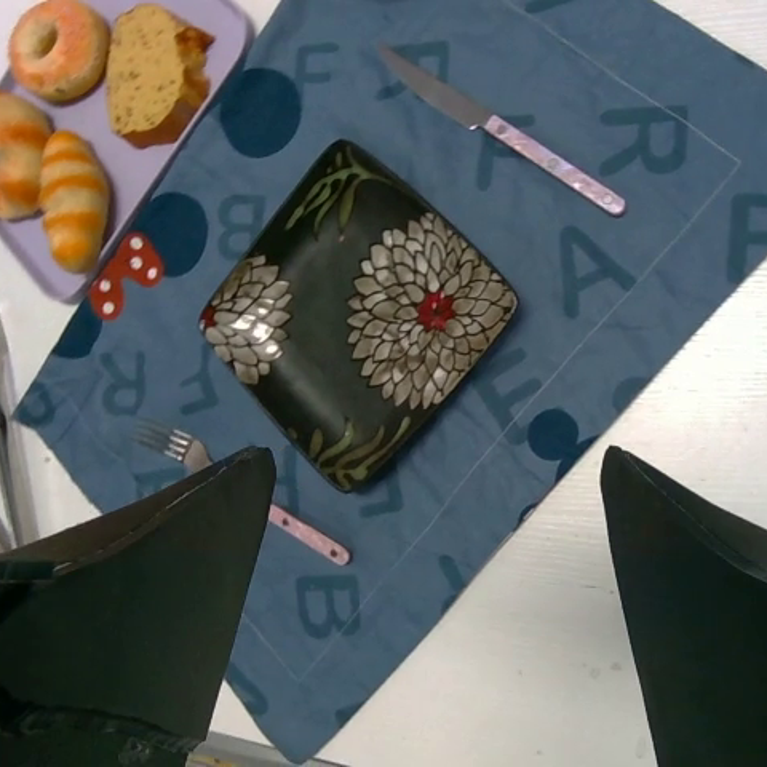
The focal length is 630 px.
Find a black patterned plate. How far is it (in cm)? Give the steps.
Location: (360, 307)
Edge pixels: (268, 410), (438, 215)
Size in the image = √((438 - 268)² + (410 - 215)²) = 259 px
Actual size ≈ 19.1 cm
Depth = focal length × actual size / size in the image = 630 × 19.1 / 259 = 46.5 cm
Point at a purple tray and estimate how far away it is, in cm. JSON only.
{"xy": [133, 168], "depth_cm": 54.6}
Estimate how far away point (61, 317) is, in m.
0.571
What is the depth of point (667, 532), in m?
0.108
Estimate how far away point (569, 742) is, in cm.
41.1
